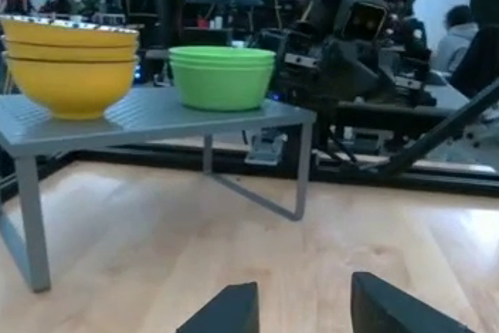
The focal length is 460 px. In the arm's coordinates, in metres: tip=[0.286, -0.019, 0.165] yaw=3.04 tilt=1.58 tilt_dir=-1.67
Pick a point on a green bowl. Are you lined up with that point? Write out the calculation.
Green bowl: at (220, 89)
Going straight down, the gripper lands: below the picture
Error right in the picture ~ -0.050 m
Error up in the picture ~ 0.388 m
Picture right, in the arm's axes = (cos(yaw), sin(yaw)) = (cos(3.04), sin(3.04)) = (-0.995, 0.101)
Picture up, in the arm's axes = (-sin(yaw), cos(yaw)) = (-0.101, -0.995)
Move = error right * picture right + error up * picture up = -0.050 * (-0.995, 0.101) + 0.388 * (-0.101, -0.995) = (0.011, -0.391) m
New position = tip + move = (0.286, -0.019) + (0.011, -0.391) = (0.297, -0.410) m
Distance to move = sqrt(0.011**2 + (-0.391)**2) = 0.391 m
Lined up (within 0.02 m)? 0.391 >= 0.02, so no
